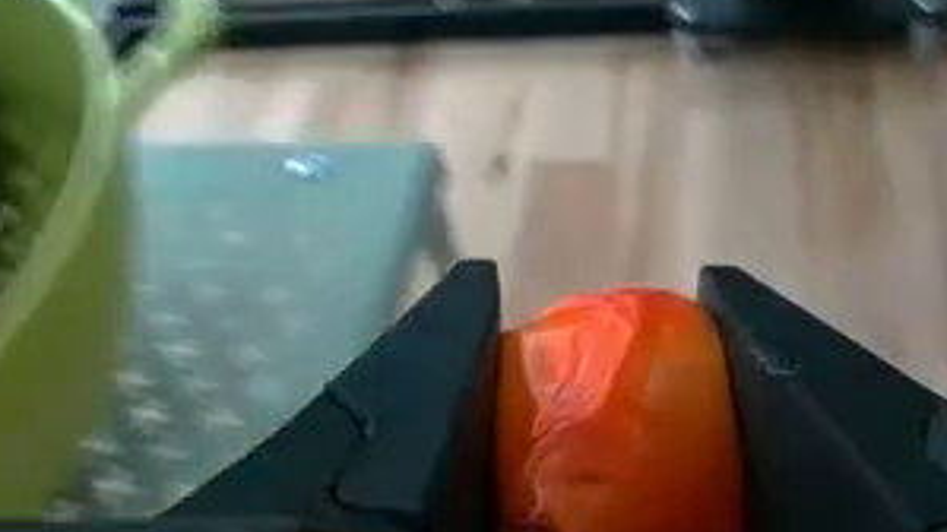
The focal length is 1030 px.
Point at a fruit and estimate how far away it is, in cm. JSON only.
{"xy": [619, 470], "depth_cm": 7.6}
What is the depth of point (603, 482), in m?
0.07
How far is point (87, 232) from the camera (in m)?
0.15
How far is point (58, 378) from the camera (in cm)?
15.2
